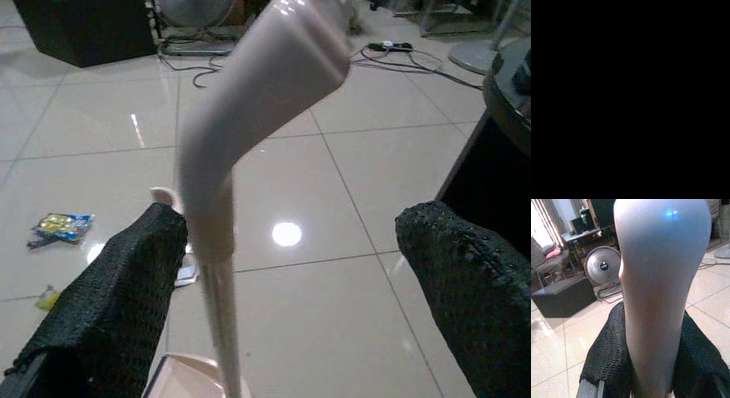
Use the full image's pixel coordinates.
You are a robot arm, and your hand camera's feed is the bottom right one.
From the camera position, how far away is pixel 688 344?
6.0cm

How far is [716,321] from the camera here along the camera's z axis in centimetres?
114.2

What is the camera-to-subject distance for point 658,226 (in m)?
0.05

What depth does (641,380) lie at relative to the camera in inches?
2.43

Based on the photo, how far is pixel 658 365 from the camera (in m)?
0.06

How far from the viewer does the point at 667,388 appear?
68 millimetres

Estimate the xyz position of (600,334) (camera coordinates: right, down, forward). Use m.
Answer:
(-0.013, 0.016, 0.074)

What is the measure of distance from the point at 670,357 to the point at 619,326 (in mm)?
22

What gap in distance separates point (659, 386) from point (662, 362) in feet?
0.04

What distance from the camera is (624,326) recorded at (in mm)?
63

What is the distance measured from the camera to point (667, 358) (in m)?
0.06

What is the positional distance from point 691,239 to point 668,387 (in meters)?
0.06

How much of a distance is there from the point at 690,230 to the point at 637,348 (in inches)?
1.68

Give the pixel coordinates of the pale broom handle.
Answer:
(660,294)

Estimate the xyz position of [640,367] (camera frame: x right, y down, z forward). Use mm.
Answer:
(3, 25, 60)
